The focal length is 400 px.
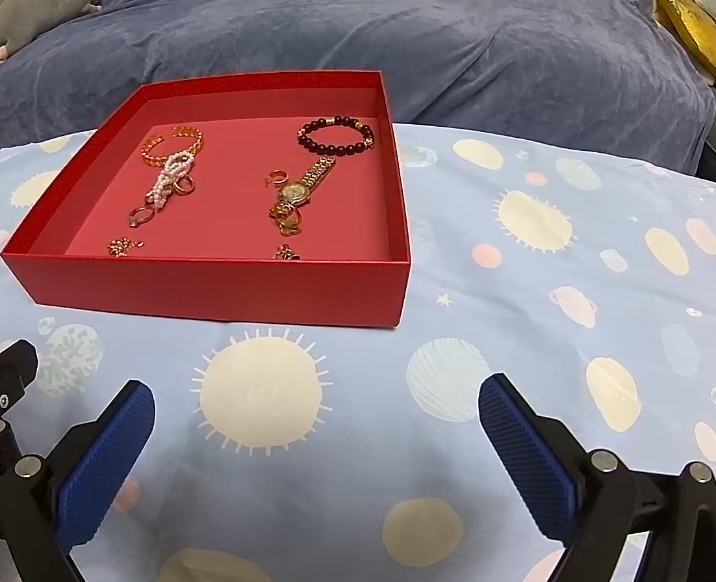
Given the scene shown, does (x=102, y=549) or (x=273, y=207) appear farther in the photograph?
(x=273, y=207)

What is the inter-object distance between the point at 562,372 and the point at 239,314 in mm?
181

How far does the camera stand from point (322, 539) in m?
0.147

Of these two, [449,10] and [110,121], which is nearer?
[110,121]

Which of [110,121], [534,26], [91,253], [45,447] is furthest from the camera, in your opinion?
[534,26]

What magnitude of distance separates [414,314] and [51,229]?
0.251 meters

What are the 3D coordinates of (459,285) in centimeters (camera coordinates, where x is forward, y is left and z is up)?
(23.9, -6.2, 0.3)

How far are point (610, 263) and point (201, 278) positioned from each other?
0.276m

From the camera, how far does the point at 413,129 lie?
355 mm

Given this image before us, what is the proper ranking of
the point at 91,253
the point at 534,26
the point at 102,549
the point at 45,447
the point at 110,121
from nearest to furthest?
the point at 102,549 < the point at 45,447 < the point at 91,253 < the point at 110,121 < the point at 534,26

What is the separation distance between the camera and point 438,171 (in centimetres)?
31.1

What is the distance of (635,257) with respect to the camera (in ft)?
0.862

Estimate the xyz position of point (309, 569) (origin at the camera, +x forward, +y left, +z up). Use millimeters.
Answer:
(137, 16, -117)

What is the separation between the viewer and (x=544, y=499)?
0.225 ft

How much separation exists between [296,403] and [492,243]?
0.545 ft

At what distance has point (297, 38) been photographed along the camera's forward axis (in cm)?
63.9

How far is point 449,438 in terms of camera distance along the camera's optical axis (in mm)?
180

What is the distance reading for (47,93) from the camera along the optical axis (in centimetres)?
64.3

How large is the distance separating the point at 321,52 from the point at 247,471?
0.720 meters

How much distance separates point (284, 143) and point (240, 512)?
11.25 inches

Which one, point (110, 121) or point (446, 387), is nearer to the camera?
point (446, 387)

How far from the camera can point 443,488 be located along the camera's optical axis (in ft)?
0.539

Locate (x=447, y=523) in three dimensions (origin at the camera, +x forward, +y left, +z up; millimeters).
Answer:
(154, -42, -103)
